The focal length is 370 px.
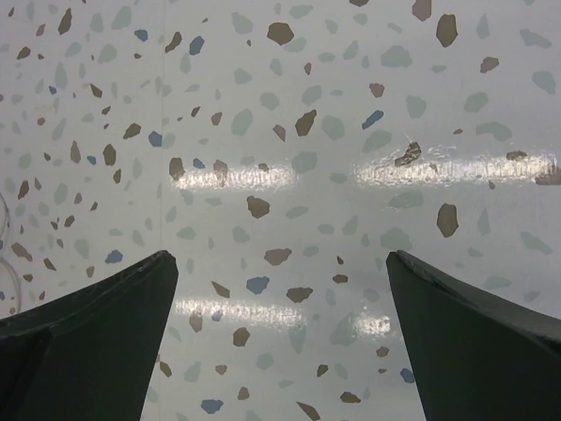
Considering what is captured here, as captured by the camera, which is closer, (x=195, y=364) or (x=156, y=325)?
(x=156, y=325)

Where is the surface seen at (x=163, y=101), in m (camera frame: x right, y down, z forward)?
(-0.096, -0.089, 0.304)

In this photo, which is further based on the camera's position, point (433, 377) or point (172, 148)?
point (172, 148)

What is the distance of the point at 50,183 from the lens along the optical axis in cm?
34.6

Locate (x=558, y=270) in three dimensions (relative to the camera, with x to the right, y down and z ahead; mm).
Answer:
(159, 34, 207)

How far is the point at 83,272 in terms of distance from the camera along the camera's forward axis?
1.080ft

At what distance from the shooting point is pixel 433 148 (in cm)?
23.2

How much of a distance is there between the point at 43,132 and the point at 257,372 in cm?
29.5

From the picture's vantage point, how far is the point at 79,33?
338mm

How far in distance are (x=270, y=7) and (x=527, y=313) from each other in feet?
0.87

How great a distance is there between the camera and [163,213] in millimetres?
301

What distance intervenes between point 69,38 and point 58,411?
368 millimetres

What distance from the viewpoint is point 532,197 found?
212 millimetres

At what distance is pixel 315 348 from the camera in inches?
10.02

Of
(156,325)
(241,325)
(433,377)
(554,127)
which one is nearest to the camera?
(433,377)

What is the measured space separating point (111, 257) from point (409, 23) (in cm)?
29.2

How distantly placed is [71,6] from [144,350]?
358mm

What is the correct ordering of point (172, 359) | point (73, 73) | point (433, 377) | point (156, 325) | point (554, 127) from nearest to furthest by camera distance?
1. point (433, 377)
2. point (156, 325)
3. point (554, 127)
4. point (172, 359)
5. point (73, 73)

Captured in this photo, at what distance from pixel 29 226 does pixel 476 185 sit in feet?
1.26

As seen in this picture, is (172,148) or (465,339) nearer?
(465,339)

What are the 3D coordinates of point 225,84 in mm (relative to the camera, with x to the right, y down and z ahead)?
(-42, -97, 284)

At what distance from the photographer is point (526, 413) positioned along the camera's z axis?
0.07 meters

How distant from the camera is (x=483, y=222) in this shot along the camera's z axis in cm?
22.1
